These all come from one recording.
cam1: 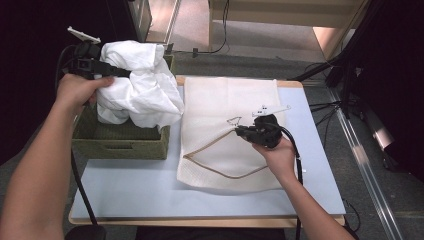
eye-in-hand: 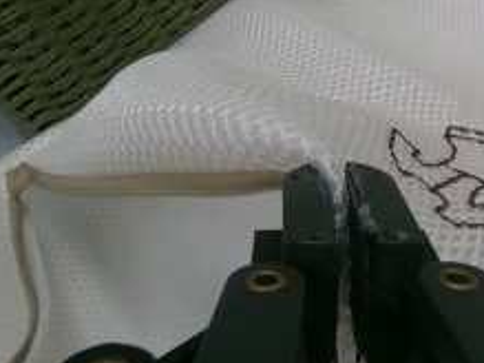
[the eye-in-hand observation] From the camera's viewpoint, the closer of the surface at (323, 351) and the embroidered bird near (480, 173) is the surface at (323, 351).
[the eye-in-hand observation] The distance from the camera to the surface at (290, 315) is 6cm.
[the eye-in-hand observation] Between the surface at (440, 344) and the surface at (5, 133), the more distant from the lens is the surface at (5, 133).
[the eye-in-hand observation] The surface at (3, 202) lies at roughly 21cm from the camera.
